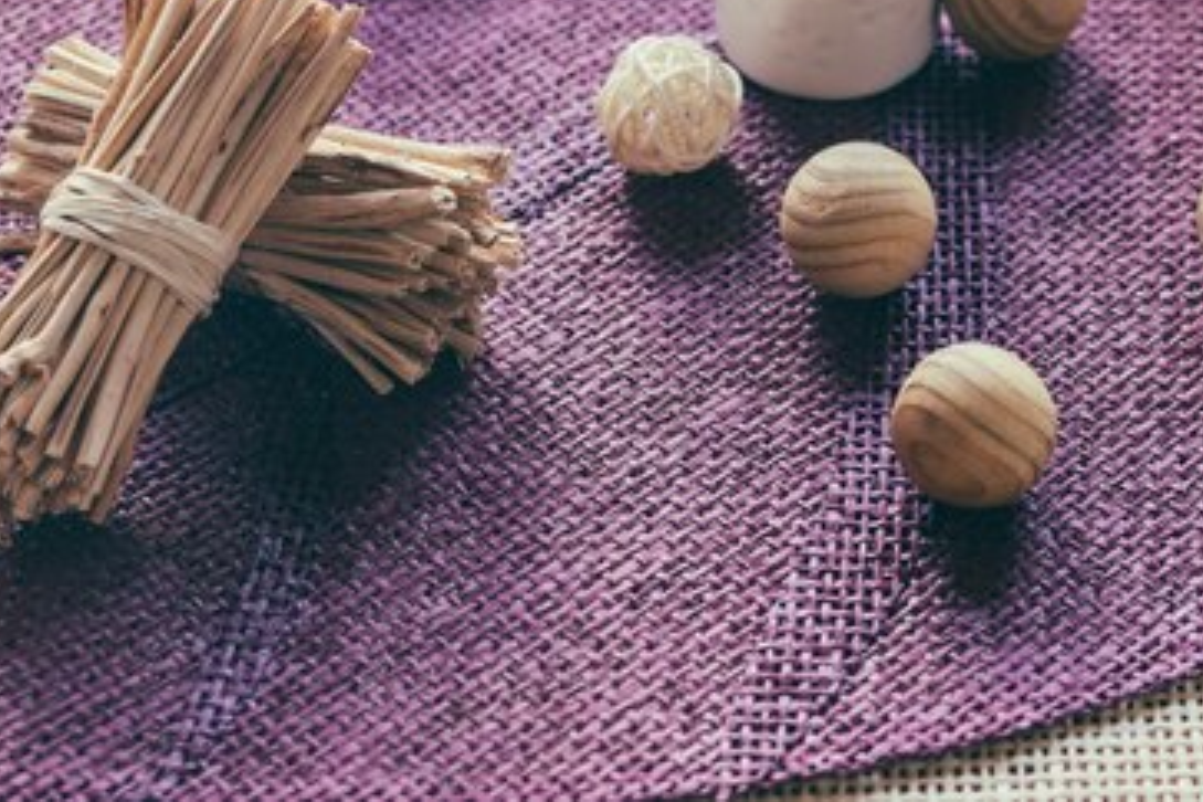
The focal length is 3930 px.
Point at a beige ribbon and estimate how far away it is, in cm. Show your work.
Pixel: (140, 233)
Opposite edges: (57, 190), (227, 273)
Size in pixels = sqrt((227 - 57)^2 + (273 - 190)^2) = 189 px
Physical size: about 3.4 cm
Distance = focal length * physical size / size in pixels = 3930 * 3.4 / 189 = 70.7 cm
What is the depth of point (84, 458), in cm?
69.3
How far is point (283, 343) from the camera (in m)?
0.747
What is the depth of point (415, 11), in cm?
81.9
